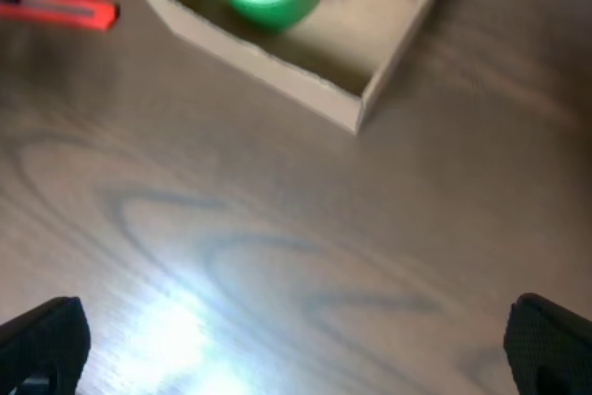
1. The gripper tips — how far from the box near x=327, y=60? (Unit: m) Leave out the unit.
0.323
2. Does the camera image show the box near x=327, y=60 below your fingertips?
no
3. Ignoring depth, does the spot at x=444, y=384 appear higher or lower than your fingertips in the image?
lower
